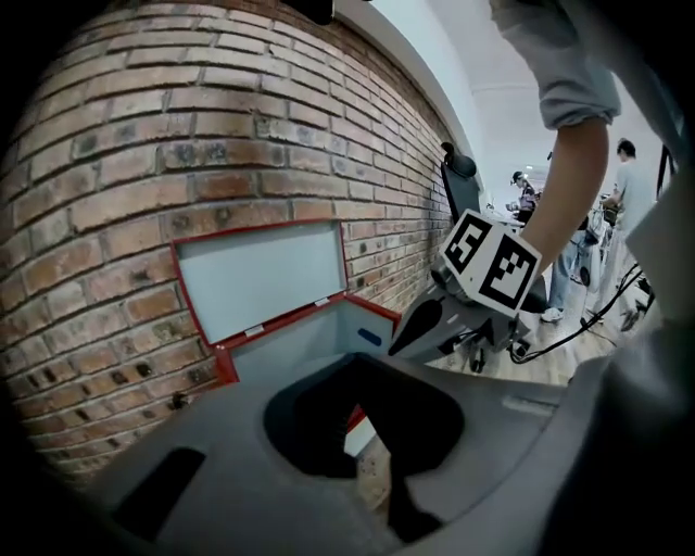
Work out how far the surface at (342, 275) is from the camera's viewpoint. About 46.0 centimeters.
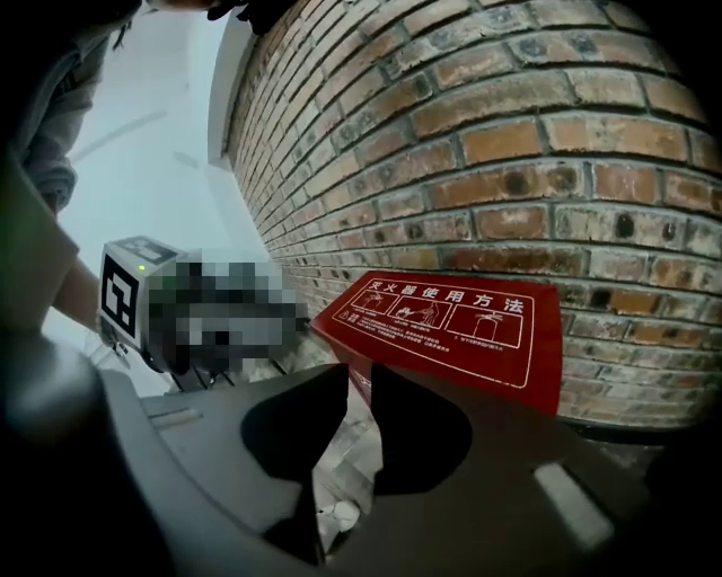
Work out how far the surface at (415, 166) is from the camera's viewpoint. About 24.9 centimeters.
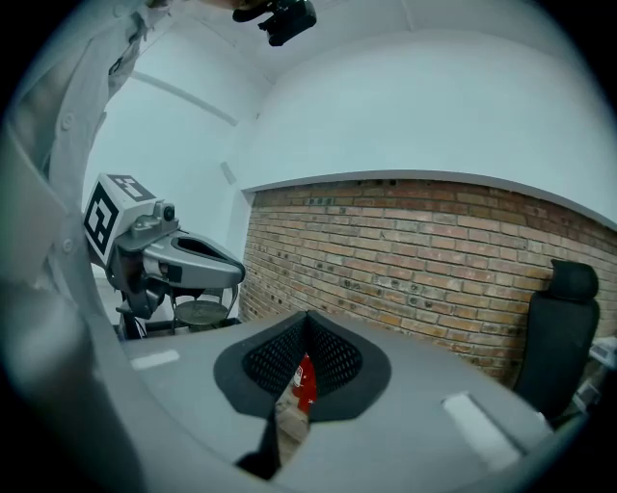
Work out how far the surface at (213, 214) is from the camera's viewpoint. About 117.4 centimeters.
